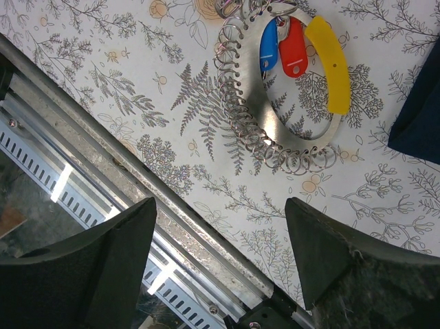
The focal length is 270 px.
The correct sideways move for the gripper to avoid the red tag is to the left.
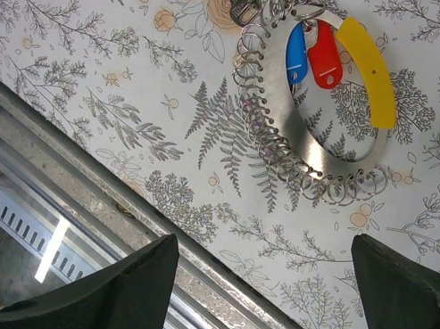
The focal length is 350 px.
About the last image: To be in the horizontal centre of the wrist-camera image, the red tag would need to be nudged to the left.
